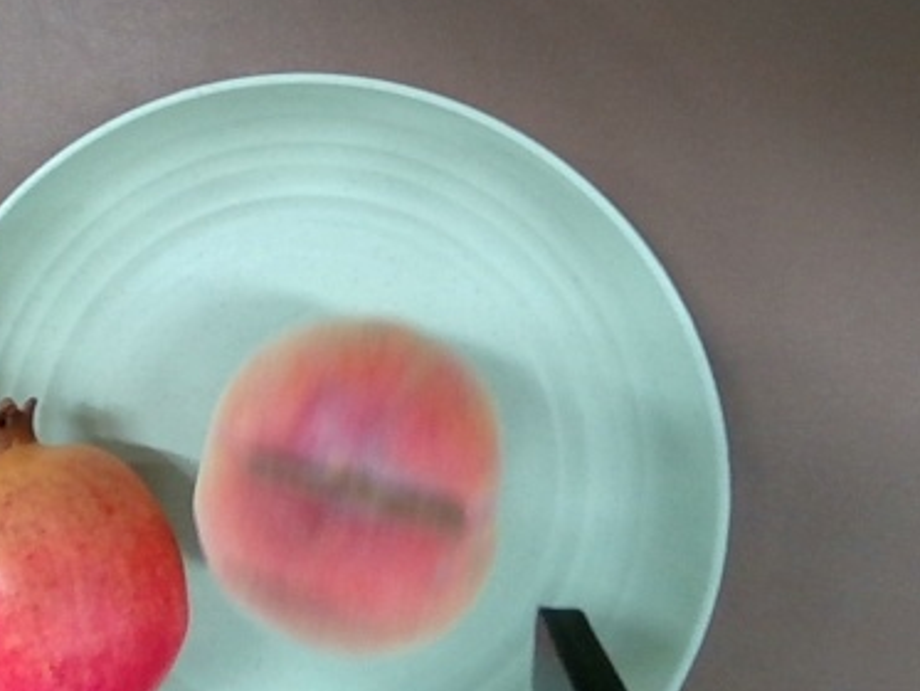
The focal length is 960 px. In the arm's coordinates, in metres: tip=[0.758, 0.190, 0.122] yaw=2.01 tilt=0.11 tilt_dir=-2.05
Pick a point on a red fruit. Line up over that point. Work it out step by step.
Red fruit: at (57, 549)
Where the gripper would land: (303, 497)
Offset right in the image ≈ -0.054 m
Offset up in the image ≈ -0.004 m
Image right, in the arm's axes = (cos(yaw), sin(yaw)) = (cos(2.01), sin(2.01)) = (-0.425, 0.905)
Image up, in the arm's axes = (-sin(yaw), cos(yaw)) = (-0.905, -0.425)
Move = offset right * image right + offset up * image up = -0.054 * (-0.425, 0.905) + (-0.004) * (-0.905, -0.425) = (0.027, -0.047) m
Target = tip + move = (0.758, 0.190) + (0.027, -0.047) = (0.785, 0.143) m
Length of the move = sqrt(0.027^2 + (-0.047)^2) = 0.054 m
Lined up to begin with (within 0.02 m)? 0.054 >= 0.02, so no
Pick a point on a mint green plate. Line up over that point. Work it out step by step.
Mint green plate: at (233, 213)
Where the gripper would land: (303, 497)
Offset right in the image ≈ -0.021 m
Offset up in the image ≈ 0.076 m
Image right, in the arm's axes = (cos(yaw), sin(yaw)) = (cos(2.01), sin(2.01)) = (-0.425, 0.905)
Image up, in the arm's axes = (-sin(yaw), cos(yaw)) = (-0.905, -0.425)
Move = offset right * image right + offset up * image up = -0.021 * (-0.425, 0.905) + 0.076 * (-0.905, -0.425) = (-0.060, -0.051) m
Target = tip + move = (0.758, 0.190) + (-0.060, -0.051) = (0.698, 0.139) m
Length of the move = sqrt((-0.060)^2 + (-0.051)^2) = 0.079 m
Lined up to begin with (within 0.02 m)? 0.079 >= 0.02, so no
